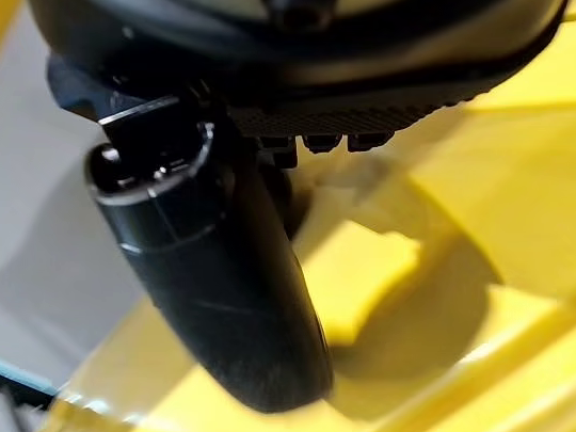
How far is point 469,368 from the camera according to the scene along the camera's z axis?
7.8cm

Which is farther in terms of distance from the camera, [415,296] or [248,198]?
[415,296]

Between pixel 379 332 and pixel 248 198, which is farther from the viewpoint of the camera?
pixel 379 332

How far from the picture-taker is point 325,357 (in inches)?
3.33

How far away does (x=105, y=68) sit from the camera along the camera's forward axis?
0.170 feet

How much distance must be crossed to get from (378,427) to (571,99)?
115 millimetres

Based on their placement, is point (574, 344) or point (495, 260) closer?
point (574, 344)

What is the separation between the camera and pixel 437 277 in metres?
0.101

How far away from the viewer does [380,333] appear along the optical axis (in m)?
0.104

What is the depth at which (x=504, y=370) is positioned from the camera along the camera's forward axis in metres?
0.073

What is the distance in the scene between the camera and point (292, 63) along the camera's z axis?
4.9 centimetres

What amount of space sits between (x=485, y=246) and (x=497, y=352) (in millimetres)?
31

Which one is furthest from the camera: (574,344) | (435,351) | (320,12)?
(435,351)

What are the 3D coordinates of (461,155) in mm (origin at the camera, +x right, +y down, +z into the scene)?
(67, -24, 126)

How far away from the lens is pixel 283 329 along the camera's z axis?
7.1cm

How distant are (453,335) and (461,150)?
0.075 metres

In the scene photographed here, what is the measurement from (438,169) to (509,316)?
0.224ft

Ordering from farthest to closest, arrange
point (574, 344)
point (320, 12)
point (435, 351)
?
point (435, 351) → point (574, 344) → point (320, 12)

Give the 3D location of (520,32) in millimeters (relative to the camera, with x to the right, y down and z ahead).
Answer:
(36, -29, 50)

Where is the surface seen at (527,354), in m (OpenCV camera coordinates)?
(0.053, 0.031, 0.071)

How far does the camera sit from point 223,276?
6.2cm

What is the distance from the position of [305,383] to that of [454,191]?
84 mm

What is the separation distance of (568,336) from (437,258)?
4.0 centimetres
